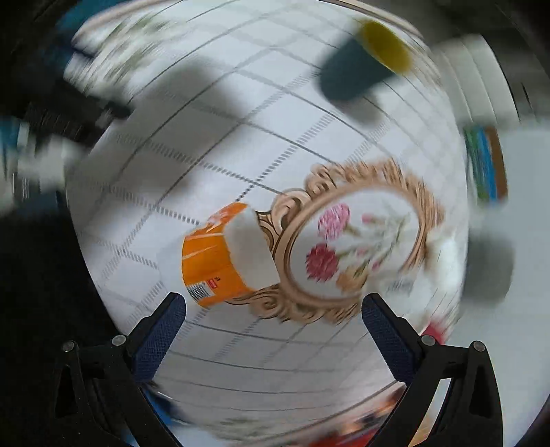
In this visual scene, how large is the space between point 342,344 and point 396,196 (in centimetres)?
25.1

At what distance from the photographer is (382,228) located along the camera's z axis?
0.898 feet

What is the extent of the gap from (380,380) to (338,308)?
0.321 metres

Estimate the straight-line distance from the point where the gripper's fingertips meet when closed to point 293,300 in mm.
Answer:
144

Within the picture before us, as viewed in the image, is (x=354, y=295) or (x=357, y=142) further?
(x=354, y=295)

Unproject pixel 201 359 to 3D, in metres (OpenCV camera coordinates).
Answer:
(-0.104, 0.181, 0.251)

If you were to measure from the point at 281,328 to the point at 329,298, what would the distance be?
0.256 feet

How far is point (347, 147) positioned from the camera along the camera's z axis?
0.237 meters

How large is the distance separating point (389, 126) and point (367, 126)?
0.044 m

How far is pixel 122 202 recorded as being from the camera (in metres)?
0.188

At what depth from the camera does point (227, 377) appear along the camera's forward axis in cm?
26.9

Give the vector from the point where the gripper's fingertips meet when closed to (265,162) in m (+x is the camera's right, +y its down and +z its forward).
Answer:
(-0.010, -0.113, 0.090)

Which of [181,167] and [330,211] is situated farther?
[330,211]

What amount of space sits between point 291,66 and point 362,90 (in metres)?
0.100

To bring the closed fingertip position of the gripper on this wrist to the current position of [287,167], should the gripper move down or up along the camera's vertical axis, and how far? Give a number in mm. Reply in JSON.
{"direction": "up", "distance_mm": 109}

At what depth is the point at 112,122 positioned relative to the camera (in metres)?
0.164

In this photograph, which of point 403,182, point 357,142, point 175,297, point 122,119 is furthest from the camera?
point 403,182

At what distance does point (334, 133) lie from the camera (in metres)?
0.229

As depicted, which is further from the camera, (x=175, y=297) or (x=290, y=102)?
(x=290, y=102)

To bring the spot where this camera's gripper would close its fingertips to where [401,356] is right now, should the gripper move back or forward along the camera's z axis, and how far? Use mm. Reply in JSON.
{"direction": "back", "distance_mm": 70}

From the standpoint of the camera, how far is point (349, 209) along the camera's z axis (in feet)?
0.833

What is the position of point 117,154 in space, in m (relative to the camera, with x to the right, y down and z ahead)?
(-0.174, -0.087, 0.175)

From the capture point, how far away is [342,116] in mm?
226

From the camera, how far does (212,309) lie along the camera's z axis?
24.0 centimetres

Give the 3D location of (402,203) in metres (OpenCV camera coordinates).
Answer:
(0.192, -0.046, 0.274)

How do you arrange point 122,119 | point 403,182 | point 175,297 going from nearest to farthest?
point 175,297 → point 122,119 → point 403,182

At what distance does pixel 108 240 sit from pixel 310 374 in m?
0.370
